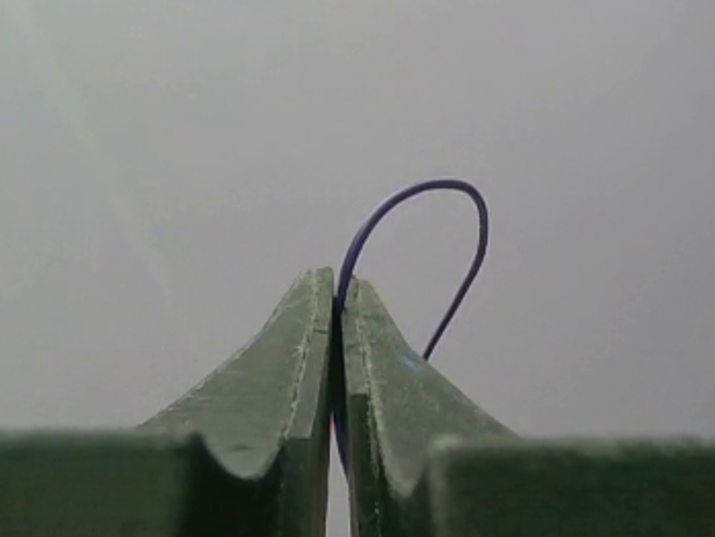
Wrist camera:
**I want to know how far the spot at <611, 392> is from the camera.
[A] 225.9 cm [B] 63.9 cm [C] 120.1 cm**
B

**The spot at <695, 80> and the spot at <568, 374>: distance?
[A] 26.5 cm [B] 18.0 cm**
A

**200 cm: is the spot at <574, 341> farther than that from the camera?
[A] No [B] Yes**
A

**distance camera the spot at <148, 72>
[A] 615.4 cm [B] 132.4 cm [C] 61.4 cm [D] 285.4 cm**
C

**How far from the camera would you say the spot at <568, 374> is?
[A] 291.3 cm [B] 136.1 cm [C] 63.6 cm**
C

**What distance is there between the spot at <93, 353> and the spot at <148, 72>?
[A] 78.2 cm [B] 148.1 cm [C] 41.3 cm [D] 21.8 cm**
D

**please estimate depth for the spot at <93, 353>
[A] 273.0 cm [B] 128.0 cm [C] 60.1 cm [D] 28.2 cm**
C

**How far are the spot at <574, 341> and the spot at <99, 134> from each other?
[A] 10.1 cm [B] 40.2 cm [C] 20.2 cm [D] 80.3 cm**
B

